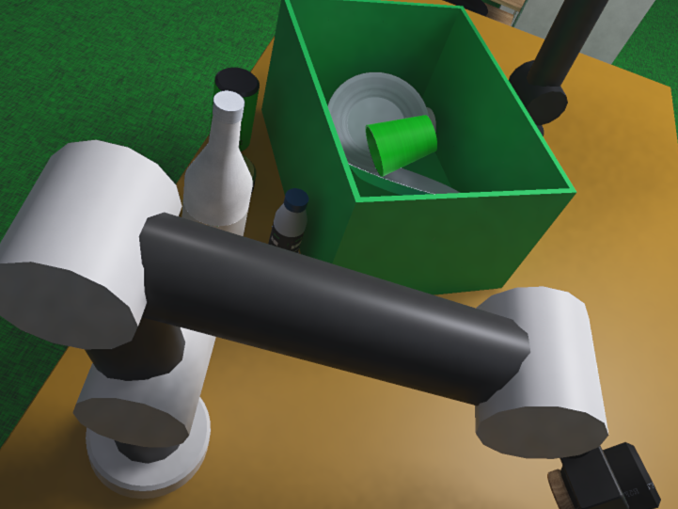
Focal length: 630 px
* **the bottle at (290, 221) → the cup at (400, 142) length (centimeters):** 22.4
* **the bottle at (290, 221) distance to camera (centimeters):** 80.3
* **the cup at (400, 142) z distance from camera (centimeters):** 91.5
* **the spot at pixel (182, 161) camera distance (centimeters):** 192.7
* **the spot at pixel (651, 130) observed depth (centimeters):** 132.8
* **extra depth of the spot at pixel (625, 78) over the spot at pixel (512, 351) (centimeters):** 95.4
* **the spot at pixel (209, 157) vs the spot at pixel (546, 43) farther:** spot at pixel (546, 43)
